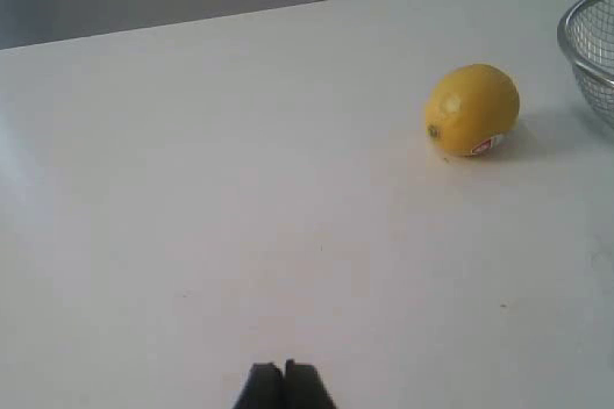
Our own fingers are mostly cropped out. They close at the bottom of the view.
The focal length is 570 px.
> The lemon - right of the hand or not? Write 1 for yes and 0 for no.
1
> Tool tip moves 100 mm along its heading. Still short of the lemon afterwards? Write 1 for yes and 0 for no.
1
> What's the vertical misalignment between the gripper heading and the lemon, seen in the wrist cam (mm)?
29 mm up relative to the gripper axis.
